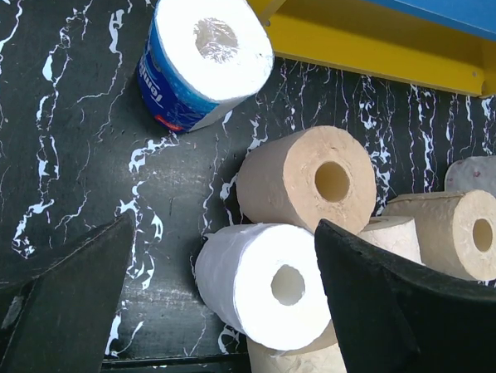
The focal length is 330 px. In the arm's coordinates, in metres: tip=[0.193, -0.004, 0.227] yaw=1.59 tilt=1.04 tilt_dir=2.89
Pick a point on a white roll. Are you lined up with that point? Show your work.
White roll: at (265, 284)
Where the gripper would land, going straight down: (140, 221)
Gap right in the picture ≈ 0.089 m
Gap up in the picture ≈ -0.053 m
Picture right, in the arm's axes = (cos(yaw), sin(yaw)) = (cos(1.59), sin(1.59)) = (-0.019, 1.000)
Picture up, in the arm's axes = (-sin(yaw), cos(yaw)) = (-1.000, -0.019)
Move = gap right × picture right + gap up × picture up = 0.089 × (-0.019, 1.000) + (-0.053) × (-1.000, -0.019) = (0.051, 0.090) m
New position = tip + move = (0.193, -0.004) + (0.051, 0.090) = (0.244, 0.086) m
Distance to move = √(0.051² + 0.090²) = 0.103 m
Lined up (within 0.02 m)? 0.103 ≥ 0.02, so no
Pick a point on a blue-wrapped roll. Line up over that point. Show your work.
Blue-wrapped roll: at (202, 51)
Where the gripper would land, going straight down: (140, 221)
Gap right in the picture ≈ 0.026 m
Gap up in the picture ≈ 0.141 m
Picture right, in the arm's axes = (cos(yaw), sin(yaw)) = (cos(1.59), sin(1.59)) = (-0.019, 1.000)
Picture up, in the arm's axes = (-sin(yaw), cos(yaw)) = (-1.000, -0.019)
Move = gap right × picture right + gap up × picture up = 0.026 × (-0.019, 1.000) + 0.141 × (-1.000, -0.019) = (-0.141, 0.023) m
New position = tip + move = (0.193, -0.004) + (-0.141, 0.023) = (0.052, 0.019) m
Distance to move = √((-0.141)² + 0.023²) = 0.143 m
Lined up to begin with (within 0.02 m)? 0.143 ≥ 0.02, so no
